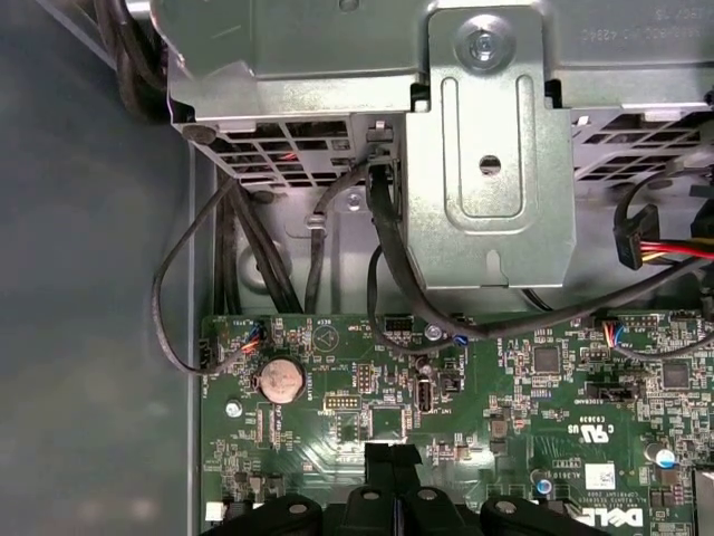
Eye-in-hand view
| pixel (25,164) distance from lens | 112 mm. |
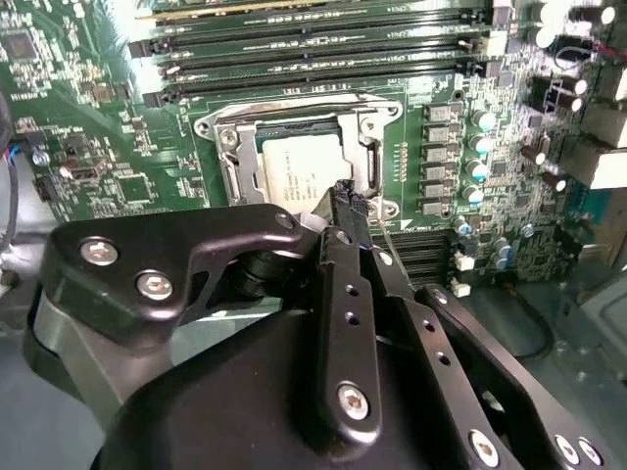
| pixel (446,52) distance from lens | 175 mm. |
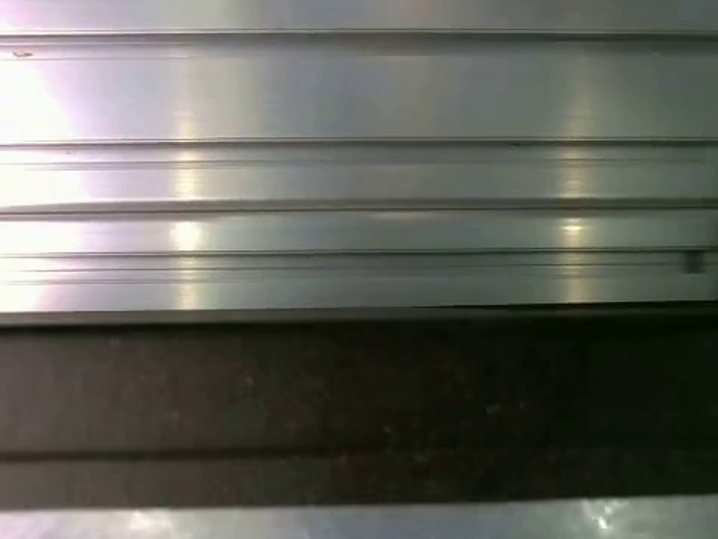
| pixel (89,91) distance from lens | 222 mm. |
